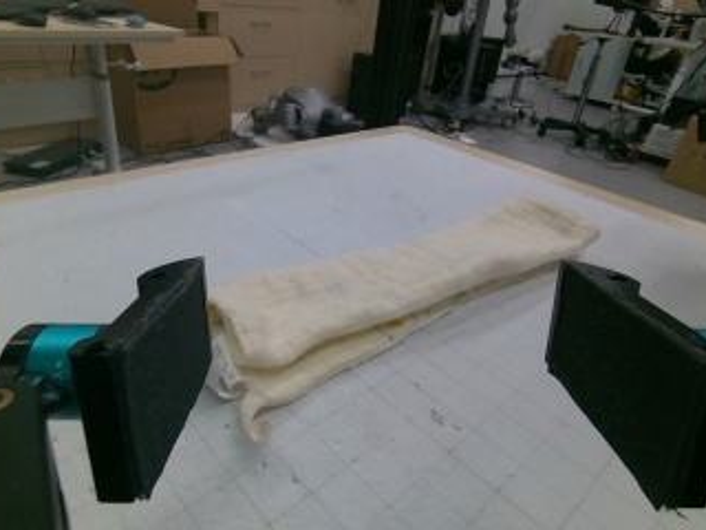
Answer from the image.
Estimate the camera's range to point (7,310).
25.1 cm

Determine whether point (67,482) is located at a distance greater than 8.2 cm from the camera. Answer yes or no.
yes

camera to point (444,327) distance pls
28.4 cm

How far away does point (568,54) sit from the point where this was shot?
396.3 cm

